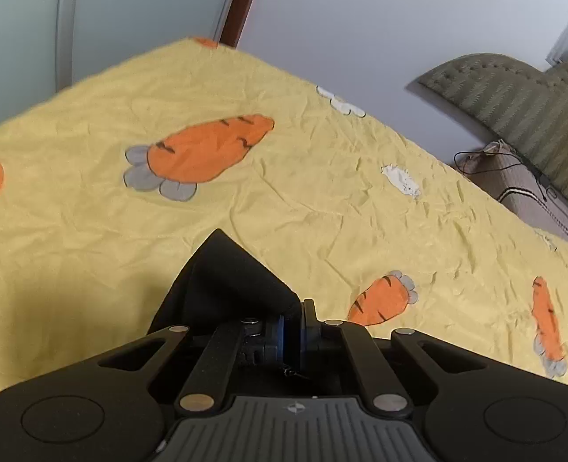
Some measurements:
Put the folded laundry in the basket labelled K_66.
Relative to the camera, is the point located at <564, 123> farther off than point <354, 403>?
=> yes
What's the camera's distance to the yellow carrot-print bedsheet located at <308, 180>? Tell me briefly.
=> It's about 398 mm away.
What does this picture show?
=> A black gripper is at a piece of black cloth lying on a yellow sheet printed with orange carrots.
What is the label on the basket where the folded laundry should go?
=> K_66
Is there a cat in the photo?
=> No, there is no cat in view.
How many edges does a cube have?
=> Twelve edges
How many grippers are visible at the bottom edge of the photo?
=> Just one
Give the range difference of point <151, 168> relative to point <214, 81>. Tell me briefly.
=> Depth difference is -155 mm.
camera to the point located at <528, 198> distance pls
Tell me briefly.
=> 801 mm.
